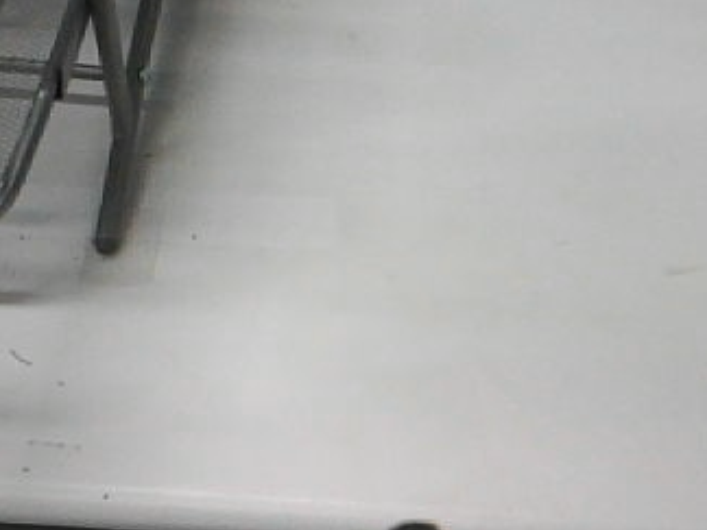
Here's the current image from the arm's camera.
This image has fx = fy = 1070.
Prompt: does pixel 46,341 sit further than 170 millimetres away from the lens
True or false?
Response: True.

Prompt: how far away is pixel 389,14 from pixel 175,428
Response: Approximately 255 millimetres.

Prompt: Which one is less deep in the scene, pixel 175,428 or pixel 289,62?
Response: Pixel 175,428.

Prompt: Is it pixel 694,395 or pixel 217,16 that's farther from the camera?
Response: Pixel 217,16.

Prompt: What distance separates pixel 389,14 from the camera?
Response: Approximately 555 millimetres.

